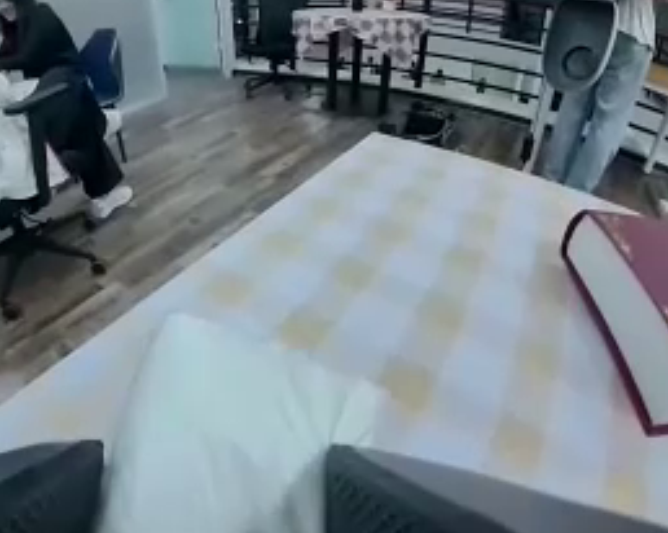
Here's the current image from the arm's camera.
**Question:** What's the range from the camera to the spot at pixel [231, 65]? No need to be exact. Write numbers in words.
**Answer:** three hundred sixty centimetres

**Question:** How much distance separates the camera from the spot at pixel [221, 182]? No need to be exact. Write numbers in words.
**Answer:** one hundred eighty-five centimetres

**Question:** What's the camera's distance to the spot at pixel [53, 433]? No need to be exact. Write numbers in words.
**Answer:** sixteen centimetres

**Question:** Is the camera closer to the spot at pixel [68, 417] than to the spot at pixel [213, 523]?
**Answer:** nope

